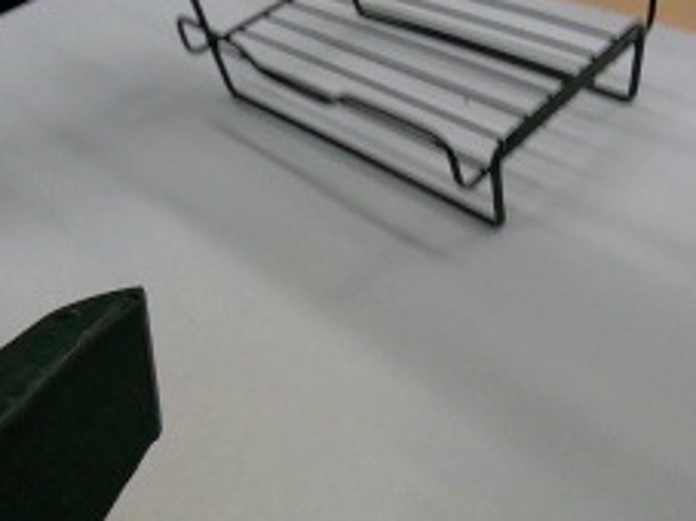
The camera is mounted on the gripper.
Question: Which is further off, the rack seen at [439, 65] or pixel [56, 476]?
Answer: rack seen at [439, 65]

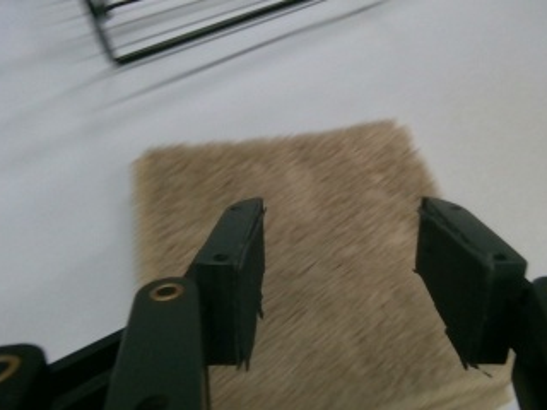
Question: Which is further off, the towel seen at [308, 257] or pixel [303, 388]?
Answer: towel seen at [308, 257]

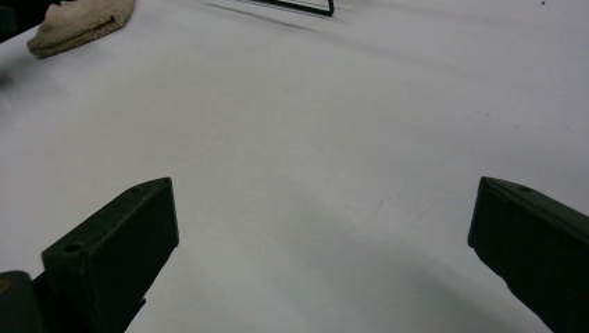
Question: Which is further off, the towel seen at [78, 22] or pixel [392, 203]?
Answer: towel seen at [78, 22]

